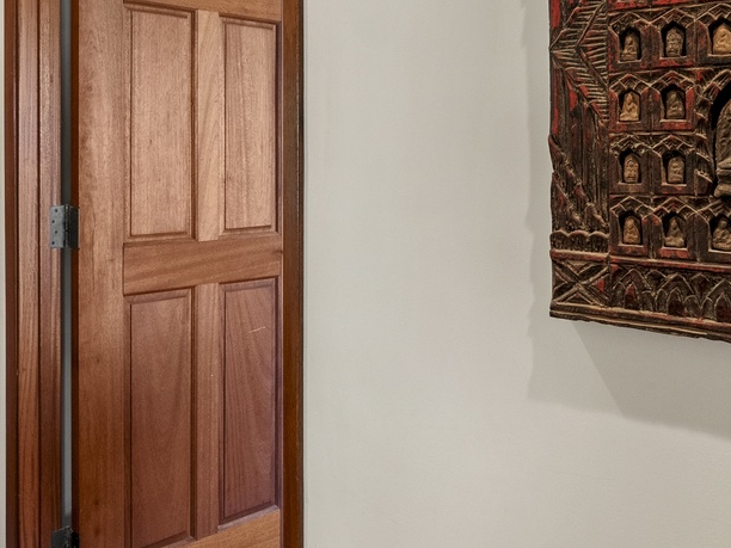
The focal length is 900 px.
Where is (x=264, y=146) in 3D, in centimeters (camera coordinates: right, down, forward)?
(-30, -37, 255)

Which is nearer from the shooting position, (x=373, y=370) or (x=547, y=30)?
(x=547, y=30)

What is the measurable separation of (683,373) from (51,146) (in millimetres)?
1487

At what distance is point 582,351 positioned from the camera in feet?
4.08

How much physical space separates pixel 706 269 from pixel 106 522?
166 cm

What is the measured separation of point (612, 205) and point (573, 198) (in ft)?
0.15

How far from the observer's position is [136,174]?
2.20m

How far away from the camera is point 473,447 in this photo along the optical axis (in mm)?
1360

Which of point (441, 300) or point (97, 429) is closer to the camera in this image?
point (441, 300)

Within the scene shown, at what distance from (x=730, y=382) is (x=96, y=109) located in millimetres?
1500

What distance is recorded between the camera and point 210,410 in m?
2.50

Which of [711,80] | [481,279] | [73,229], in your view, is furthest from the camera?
[73,229]

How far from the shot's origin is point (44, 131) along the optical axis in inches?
80.5

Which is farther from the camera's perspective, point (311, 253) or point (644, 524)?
point (311, 253)

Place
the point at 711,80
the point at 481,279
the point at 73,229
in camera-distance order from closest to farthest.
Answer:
the point at 711,80, the point at 481,279, the point at 73,229

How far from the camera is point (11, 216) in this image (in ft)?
6.68

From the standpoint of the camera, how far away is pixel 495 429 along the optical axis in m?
1.33

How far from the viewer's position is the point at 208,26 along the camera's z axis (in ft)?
7.67

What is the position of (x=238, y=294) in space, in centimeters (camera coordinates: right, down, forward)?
(-37, 5, 253)

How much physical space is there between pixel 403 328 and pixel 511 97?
386mm

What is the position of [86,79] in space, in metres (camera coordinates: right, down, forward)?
(-0.68, -0.47, 2.06)

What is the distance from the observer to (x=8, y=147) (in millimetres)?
2023

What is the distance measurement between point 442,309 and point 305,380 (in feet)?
1.03
